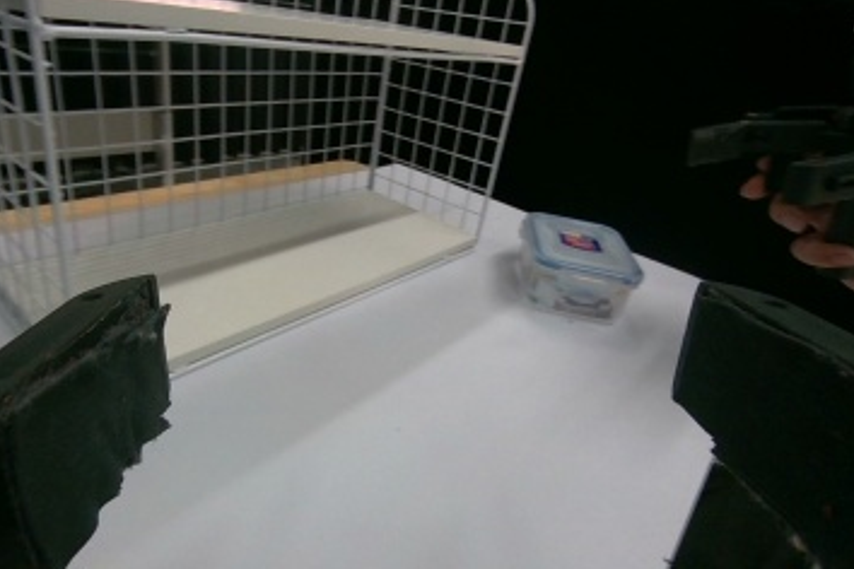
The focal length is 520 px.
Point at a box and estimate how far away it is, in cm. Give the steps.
Position in the image: (582, 273)
Edge pixels: (523, 257), (641, 281)
Span in the image = √((641 − 523)² + (281 − 257)²) = 120 px
Actual span ≈ 9.5 cm
Distance from the camera = focal length × actual span / span in the image = 520 × 9.5 / 120 = 41.2 cm
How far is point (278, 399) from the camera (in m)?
0.308
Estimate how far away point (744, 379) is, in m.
0.076
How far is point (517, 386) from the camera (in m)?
0.353
